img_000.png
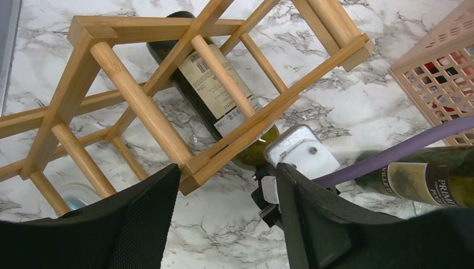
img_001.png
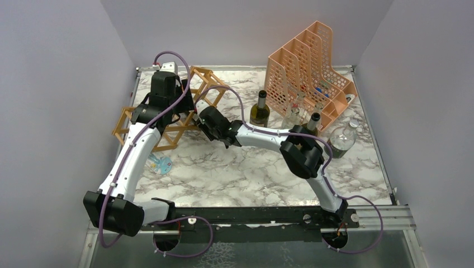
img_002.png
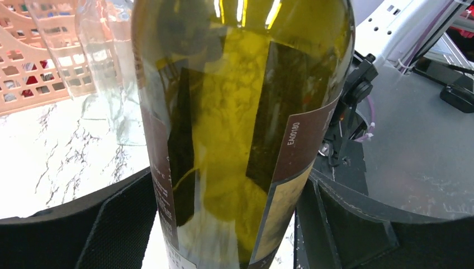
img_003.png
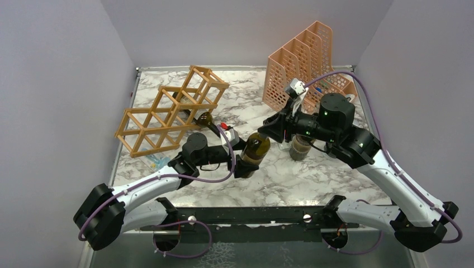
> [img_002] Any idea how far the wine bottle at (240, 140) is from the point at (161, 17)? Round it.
about 4 centimeters
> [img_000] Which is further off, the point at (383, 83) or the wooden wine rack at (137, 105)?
the point at (383, 83)
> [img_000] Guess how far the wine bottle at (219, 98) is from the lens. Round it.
about 28 centimeters
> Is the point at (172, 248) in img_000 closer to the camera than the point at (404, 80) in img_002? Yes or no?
yes
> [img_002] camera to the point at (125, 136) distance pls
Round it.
about 37 centimeters
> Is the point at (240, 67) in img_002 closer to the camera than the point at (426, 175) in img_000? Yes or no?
yes
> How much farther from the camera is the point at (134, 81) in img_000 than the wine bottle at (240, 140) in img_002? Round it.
9 centimeters
